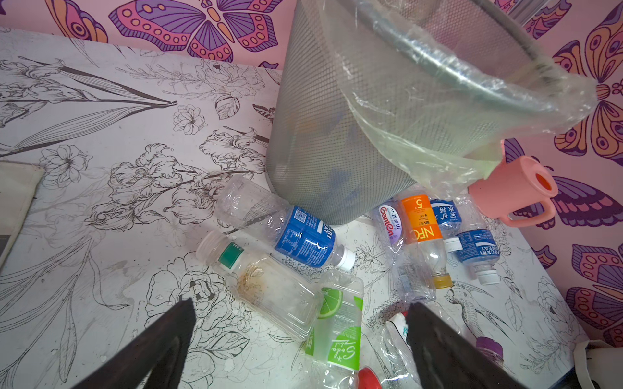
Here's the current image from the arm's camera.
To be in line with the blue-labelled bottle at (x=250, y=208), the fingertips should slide 3.2 in left.
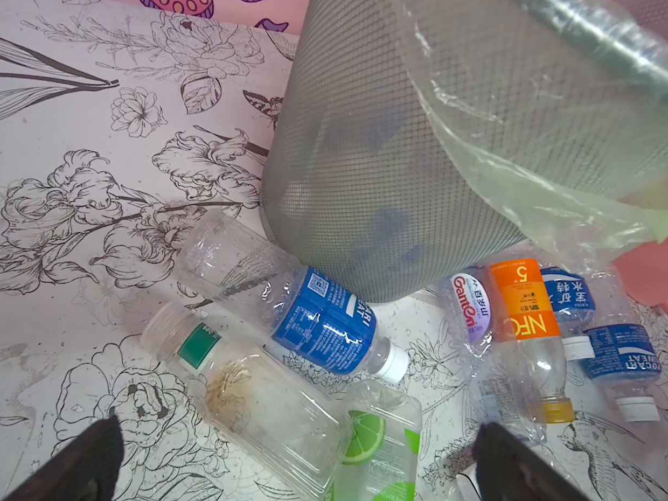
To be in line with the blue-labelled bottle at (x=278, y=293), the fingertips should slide 0.7 in left.
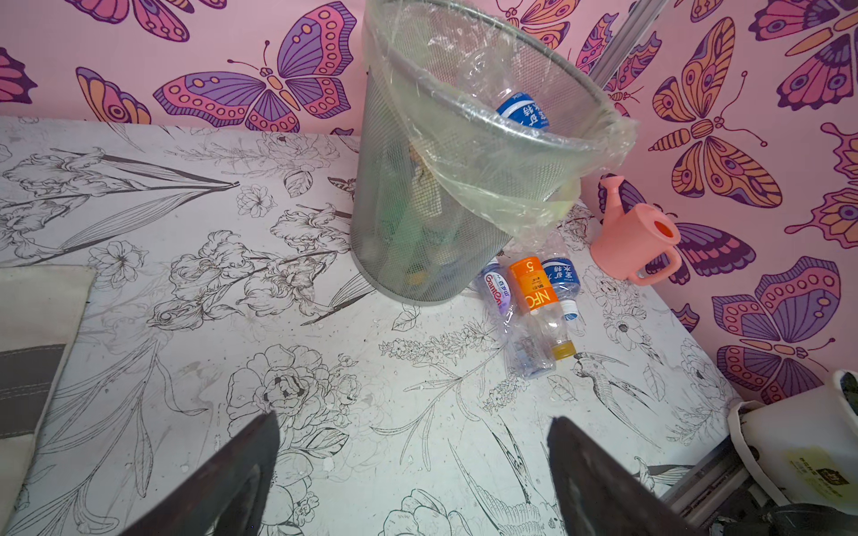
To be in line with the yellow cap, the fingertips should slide 8.6 in right.
